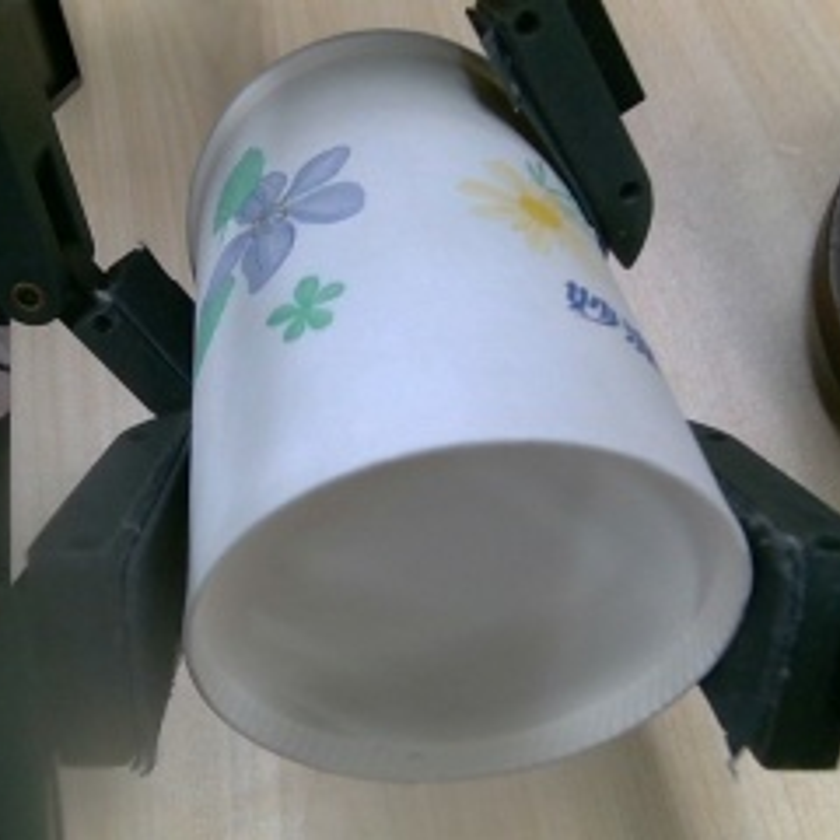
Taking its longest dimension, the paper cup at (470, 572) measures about 9 cm.
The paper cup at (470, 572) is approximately 4 cm in width.
